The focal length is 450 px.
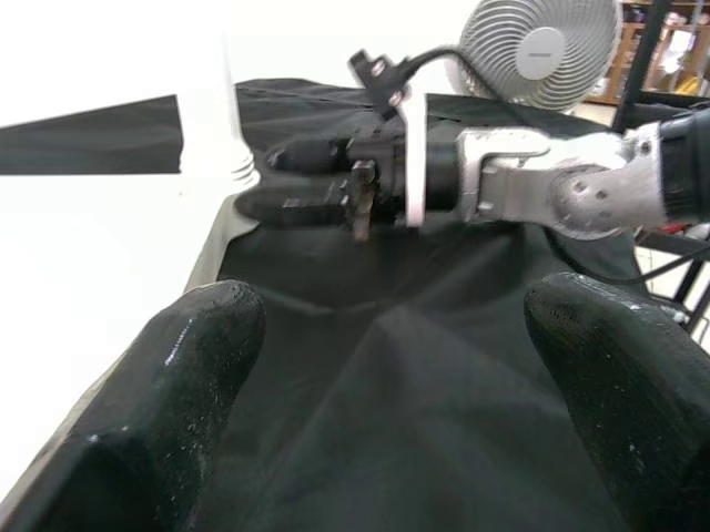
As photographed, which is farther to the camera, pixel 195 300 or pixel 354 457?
pixel 354 457

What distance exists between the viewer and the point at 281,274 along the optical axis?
0.292 meters

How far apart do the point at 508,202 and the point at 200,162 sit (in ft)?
0.678

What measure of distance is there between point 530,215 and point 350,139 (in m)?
0.118

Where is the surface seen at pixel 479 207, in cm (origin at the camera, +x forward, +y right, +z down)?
(26.9, 7.2, -3.5)

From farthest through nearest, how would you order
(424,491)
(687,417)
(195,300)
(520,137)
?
(520,137)
(424,491)
(195,300)
(687,417)

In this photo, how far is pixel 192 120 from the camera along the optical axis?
301 millimetres

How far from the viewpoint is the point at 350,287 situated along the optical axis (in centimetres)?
28.2

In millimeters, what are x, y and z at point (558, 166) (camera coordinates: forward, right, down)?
(244, 109, -54)

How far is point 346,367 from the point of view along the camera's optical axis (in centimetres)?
22.6

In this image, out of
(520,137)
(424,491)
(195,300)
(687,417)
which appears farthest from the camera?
(520,137)

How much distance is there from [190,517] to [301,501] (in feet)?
0.349

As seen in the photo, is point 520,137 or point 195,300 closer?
point 195,300

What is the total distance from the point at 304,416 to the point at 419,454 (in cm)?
5.3

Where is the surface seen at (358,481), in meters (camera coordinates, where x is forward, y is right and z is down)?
(0.174, 0.000, 0.083)

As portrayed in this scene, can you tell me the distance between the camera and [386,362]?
0.752ft

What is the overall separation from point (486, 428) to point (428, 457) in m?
0.030

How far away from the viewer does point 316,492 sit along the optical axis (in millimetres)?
170

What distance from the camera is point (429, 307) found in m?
0.268

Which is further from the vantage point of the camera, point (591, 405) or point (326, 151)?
point (326, 151)

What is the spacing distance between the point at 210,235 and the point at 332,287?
84mm

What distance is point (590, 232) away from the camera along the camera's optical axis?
253 millimetres

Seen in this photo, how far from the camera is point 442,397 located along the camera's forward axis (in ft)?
0.689
